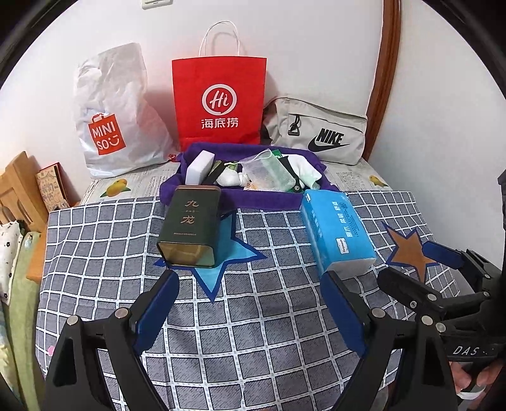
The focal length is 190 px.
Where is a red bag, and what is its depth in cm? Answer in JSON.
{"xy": [218, 93], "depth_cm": 39.6}
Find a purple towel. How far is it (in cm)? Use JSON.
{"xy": [234, 197], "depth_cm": 35.4}
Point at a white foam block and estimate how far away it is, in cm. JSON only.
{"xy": [199, 168], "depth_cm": 35.9}
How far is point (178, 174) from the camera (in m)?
0.379
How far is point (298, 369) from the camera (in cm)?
18.7
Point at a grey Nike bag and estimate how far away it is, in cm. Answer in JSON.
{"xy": [296, 123], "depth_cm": 47.9}
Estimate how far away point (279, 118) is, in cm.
49.3
